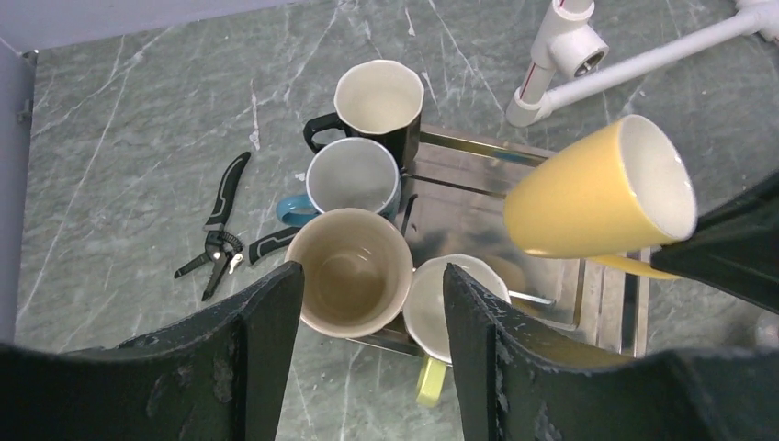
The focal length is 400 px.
**If each half of the frame held a separate inventory, which half's inventory, left or right, would contain the yellow-handled mug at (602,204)?**
right

**In an image editor, if I drag the gripper horizontally until it overlaps the yellow-handled mug, which direction, left or right, do I drag?**
right

